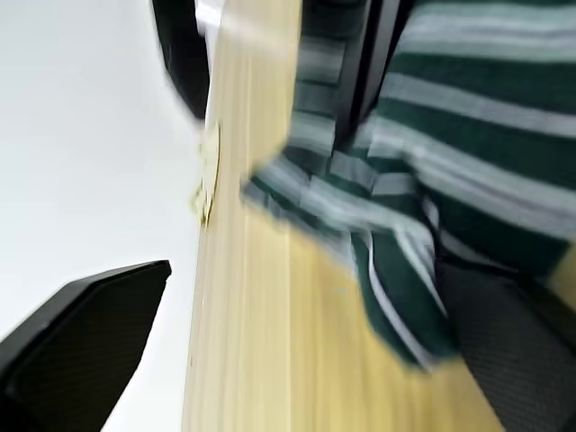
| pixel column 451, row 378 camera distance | 90 millimetres |
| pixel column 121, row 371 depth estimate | 69 millimetres |
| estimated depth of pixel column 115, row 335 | 68 millimetres |
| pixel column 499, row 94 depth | 88 millimetres |
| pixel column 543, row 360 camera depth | 50 millimetres |
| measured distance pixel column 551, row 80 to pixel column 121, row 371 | 144 millimetres |
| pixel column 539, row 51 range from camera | 80 millimetres |
